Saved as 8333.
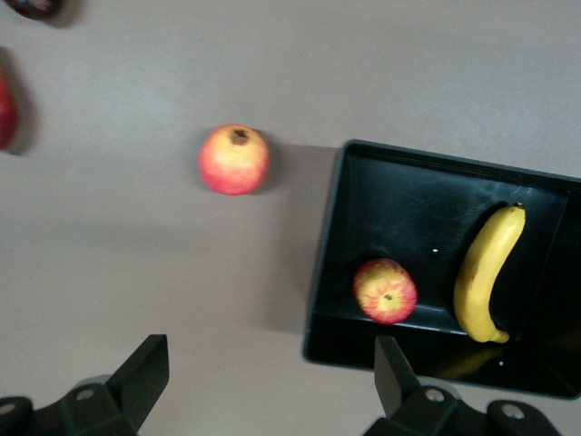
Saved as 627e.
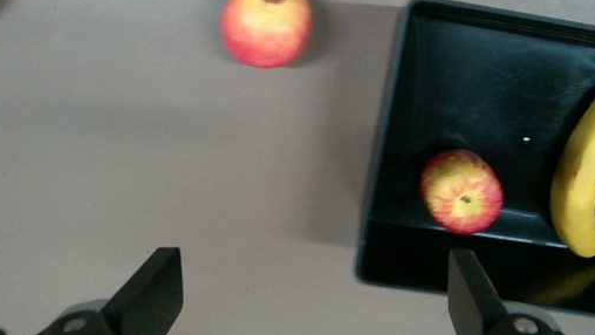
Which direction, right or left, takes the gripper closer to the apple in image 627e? right
